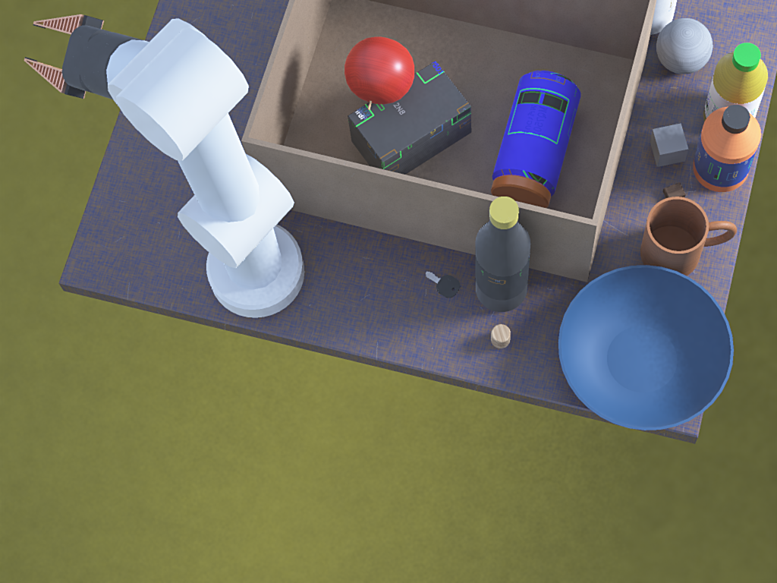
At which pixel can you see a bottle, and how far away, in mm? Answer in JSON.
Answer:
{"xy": [502, 258], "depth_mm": 1850}

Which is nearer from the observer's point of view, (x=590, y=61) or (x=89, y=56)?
(x=89, y=56)

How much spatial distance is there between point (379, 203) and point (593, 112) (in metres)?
0.306

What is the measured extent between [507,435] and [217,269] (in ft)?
3.070

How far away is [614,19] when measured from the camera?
6.619ft

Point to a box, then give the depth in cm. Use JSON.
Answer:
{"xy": [412, 123], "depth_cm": 199.9}

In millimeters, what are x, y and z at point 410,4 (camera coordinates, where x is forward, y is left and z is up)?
(2122, -27, 353)

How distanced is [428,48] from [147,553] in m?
1.061

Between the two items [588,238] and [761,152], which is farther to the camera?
[761,152]

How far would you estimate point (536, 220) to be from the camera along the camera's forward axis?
1.872 m

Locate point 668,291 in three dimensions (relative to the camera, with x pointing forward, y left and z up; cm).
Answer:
(196.3, -31.9, 0.0)

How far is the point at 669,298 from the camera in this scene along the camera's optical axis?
6.452 feet

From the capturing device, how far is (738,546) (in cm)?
271.8

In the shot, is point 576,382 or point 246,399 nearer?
point 576,382

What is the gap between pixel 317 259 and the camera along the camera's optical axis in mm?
2026

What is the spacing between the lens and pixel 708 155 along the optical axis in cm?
196.5

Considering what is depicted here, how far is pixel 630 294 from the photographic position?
197.1cm

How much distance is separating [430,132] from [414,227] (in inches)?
4.40

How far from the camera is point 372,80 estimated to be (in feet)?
6.387
